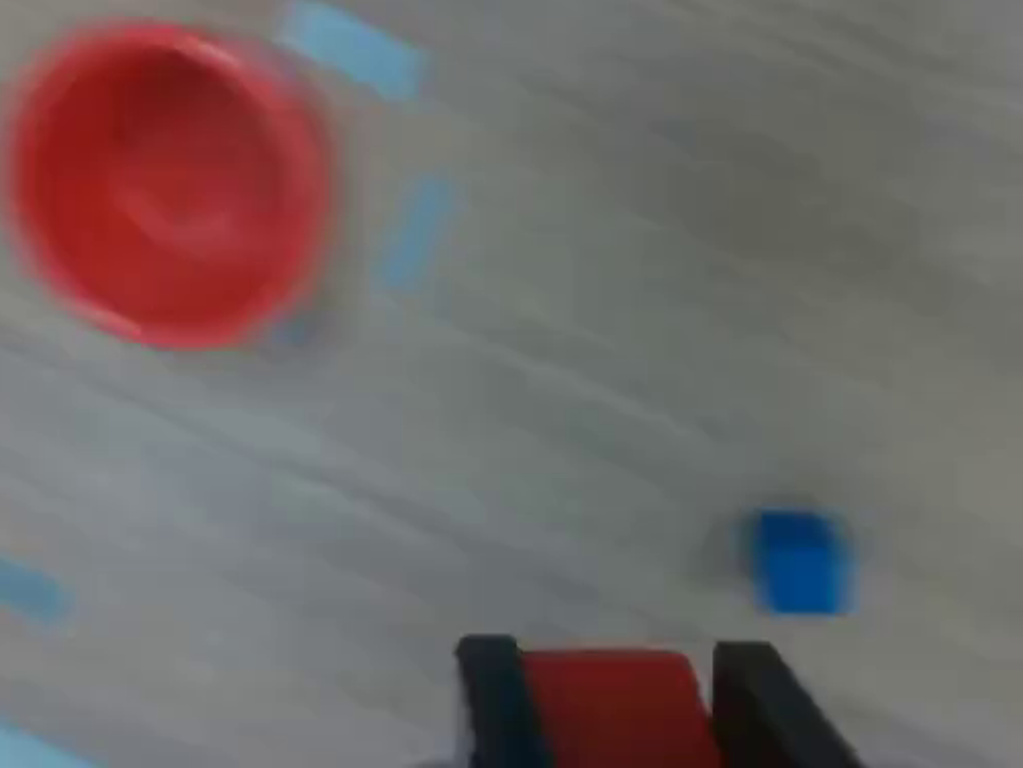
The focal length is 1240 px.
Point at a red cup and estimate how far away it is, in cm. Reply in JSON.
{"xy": [168, 174], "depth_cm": 42.7}
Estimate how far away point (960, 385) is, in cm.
41.5
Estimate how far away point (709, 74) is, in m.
0.396
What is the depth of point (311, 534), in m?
0.470
